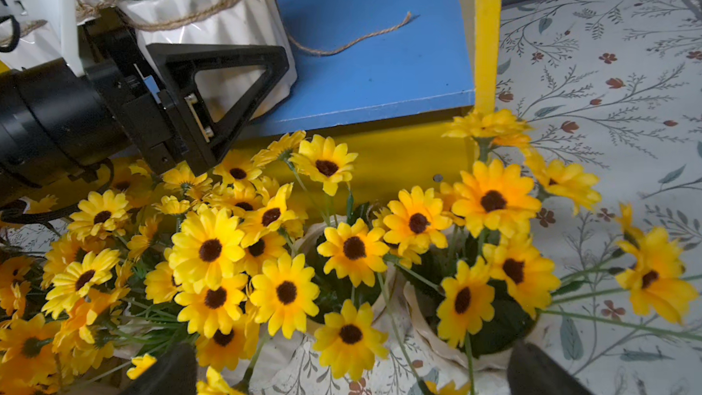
**Question:** Quick sanity check: is the blue board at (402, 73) closer than 30 cm to the end effector tips? Return JSON.
**Answer:** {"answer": true}

**Question:** What left-right shift would put the TCP in line with the sunflower at (494, 203)? Report lengths in cm. A rough figure will do. Return JSON. Positive means right.
**Answer:** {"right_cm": 6}

**Question:** Going 17 cm along the direction the fingers point: short of the sunflower at (494, 203) still? Return JSON.
**Answer:** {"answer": false}

